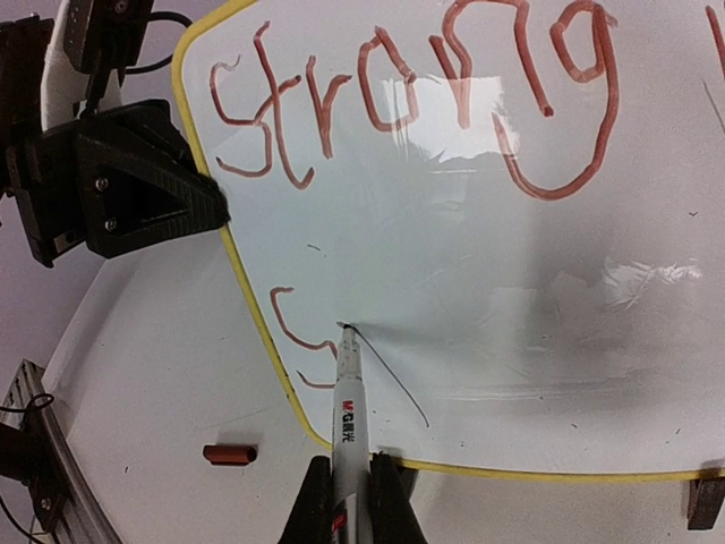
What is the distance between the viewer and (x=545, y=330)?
11.6cm

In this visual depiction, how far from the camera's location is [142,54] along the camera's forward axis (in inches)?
19.91

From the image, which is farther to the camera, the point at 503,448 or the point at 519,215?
the point at 503,448

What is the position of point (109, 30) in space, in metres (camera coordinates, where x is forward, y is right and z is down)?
(0.123, -0.106, -0.106)

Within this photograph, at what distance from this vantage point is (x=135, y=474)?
10.77 inches

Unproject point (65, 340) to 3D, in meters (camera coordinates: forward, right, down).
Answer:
(0.461, -0.426, 0.097)

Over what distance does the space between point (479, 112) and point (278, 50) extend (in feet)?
0.217

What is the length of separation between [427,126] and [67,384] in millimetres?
526

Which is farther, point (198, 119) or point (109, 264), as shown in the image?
point (109, 264)

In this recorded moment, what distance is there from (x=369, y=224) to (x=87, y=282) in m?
0.578

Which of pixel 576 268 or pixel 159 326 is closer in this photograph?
pixel 576 268

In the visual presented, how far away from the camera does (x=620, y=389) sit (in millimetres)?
112

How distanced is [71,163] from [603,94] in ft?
0.659

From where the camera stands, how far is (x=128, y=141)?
14.0 cm

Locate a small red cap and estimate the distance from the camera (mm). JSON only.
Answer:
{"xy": [229, 455], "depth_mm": 235}

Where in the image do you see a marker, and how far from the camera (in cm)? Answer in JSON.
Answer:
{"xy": [347, 408], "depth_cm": 10.7}

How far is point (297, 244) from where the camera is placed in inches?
5.57

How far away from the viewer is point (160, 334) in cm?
35.3

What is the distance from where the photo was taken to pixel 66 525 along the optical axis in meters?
0.263
